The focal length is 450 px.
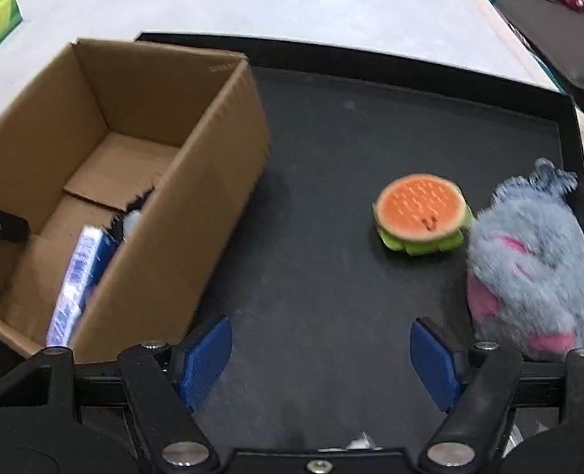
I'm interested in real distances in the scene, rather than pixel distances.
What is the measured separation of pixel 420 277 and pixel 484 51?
0.284 meters

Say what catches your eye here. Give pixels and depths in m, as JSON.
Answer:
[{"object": "plush burger", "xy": [421, 215], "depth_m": 0.271}, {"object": "black tray", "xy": [368, 155], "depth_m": 0.340}, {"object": "grey-and-pink plush animal", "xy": [528, 270], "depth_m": 0.215}]

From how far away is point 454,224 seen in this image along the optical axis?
269 millimetres

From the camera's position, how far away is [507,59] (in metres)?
0.407

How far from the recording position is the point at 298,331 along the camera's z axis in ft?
0.893

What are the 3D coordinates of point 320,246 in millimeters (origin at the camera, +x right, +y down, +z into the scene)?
(19, 6, 302)

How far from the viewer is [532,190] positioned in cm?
29.0

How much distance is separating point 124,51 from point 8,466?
0.294 meters

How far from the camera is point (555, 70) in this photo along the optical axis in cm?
43.6

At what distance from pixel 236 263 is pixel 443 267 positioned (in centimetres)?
13.7

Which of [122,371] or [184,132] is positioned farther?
[184,132]

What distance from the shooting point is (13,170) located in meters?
0.275

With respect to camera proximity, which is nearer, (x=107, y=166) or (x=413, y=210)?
(x=413, y=210)

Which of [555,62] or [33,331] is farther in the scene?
[555,62]

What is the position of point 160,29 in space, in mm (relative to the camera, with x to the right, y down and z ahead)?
(-163, -249, 492)

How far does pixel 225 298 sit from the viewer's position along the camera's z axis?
0.939 ft

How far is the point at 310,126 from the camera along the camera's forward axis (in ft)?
1.179

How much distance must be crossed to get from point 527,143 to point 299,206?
0.199m
